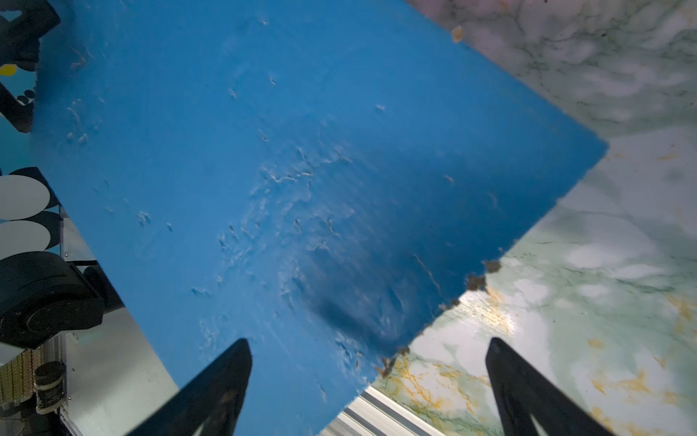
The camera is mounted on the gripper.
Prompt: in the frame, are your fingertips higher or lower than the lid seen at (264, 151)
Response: lower

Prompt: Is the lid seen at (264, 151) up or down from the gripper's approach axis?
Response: up

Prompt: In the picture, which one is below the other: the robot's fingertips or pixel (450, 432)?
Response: pixel (450, 432)

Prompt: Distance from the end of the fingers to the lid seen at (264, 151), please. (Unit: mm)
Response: 94

